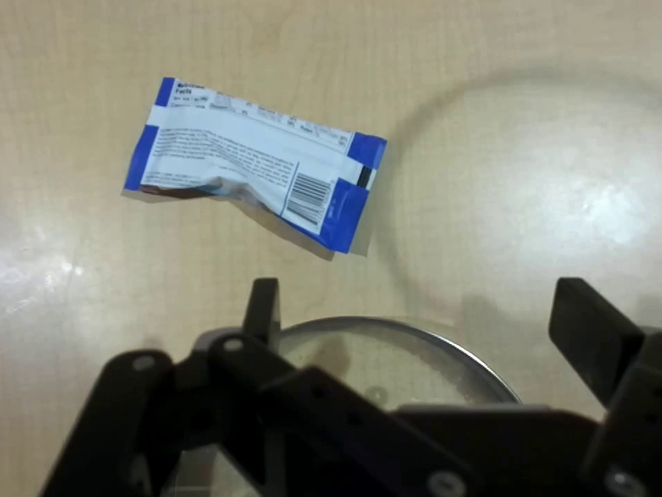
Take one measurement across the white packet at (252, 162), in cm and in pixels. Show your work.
Actual span ≈ 13.8 cm
Opposite edges: (142, 130), (367, 197)
Span in the image = √((367 - 142)² + (197 - 130)²) = 235 px
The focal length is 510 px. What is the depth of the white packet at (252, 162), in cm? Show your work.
Distance from the camera = focal length × actual span / span in the image = 510 × 13.8 / 235 = 29.9 cm
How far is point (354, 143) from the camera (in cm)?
29.0
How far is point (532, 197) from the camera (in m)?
0.294
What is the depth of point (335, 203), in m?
0.283
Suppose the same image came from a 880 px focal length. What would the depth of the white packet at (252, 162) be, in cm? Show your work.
Distance from the camera = focal length × actual span / span in the image = 880 × 13.8 / 235 = 51.7 cm
